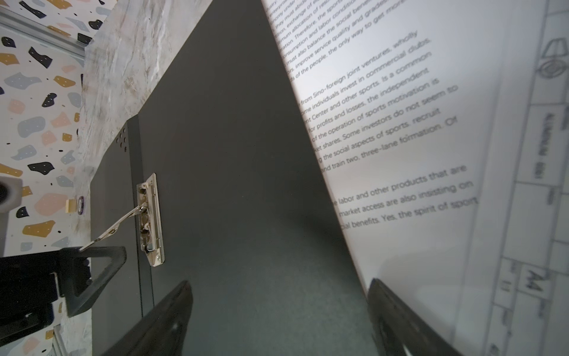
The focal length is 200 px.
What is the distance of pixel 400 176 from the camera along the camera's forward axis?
0.09 meters

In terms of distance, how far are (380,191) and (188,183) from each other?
17.1 centimetres

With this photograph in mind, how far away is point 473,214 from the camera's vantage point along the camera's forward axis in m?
0.08

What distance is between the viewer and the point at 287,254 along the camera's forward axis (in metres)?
0.13

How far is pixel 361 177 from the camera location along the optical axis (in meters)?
0.10

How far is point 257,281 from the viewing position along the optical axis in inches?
5.45

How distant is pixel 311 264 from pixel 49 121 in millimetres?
792

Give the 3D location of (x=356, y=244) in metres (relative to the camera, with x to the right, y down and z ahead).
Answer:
(0.039, 0.033, 0.103)

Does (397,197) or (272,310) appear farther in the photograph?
(272,310)

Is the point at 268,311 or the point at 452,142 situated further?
the point at 268,311

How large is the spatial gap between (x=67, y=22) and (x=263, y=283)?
769 mm

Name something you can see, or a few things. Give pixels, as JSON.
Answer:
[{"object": "lever", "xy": [113, 227]}]

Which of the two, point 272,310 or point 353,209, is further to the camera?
point 272,310

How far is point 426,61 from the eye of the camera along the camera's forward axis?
0.298 ft

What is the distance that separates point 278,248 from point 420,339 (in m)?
0.08

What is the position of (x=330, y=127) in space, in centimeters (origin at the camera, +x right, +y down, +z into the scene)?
(2.9, -2.7, 11.6)

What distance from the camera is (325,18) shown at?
123mm

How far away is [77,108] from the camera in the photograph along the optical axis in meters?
0.58
